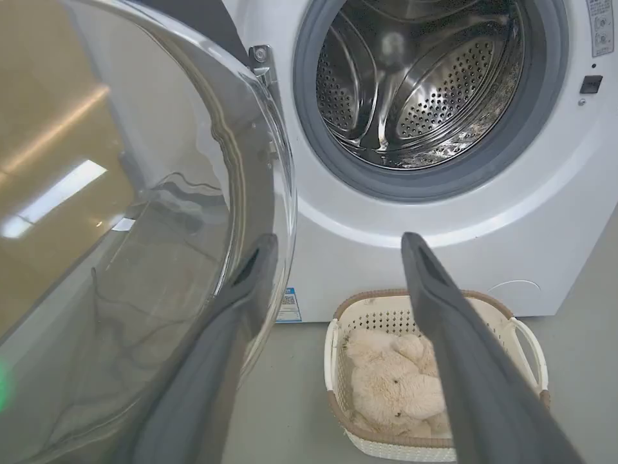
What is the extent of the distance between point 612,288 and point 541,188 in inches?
18.04

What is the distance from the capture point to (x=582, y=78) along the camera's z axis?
337mm

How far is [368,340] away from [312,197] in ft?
0.81

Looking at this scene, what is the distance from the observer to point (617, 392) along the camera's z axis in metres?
0.48

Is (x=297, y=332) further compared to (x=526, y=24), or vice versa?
(x=297, y=332)

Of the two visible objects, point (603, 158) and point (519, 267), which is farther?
point (519, 267)

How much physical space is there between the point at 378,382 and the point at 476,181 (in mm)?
326

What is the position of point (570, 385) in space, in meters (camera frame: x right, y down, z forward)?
(0.472, 0.280, 0.508)

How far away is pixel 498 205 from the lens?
1.509 ft

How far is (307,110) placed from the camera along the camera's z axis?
1.353 feet

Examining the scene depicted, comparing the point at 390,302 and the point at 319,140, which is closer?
the point at 319,140

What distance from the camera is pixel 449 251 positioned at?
50.7 cm

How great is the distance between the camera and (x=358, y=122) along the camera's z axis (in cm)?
78.4

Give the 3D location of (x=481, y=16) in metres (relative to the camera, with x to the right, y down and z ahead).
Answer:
(0.353, -0.447, 0.590)

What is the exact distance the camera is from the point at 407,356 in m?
0.48

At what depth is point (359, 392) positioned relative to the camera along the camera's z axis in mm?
452

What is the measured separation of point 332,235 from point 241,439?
0.38 meters
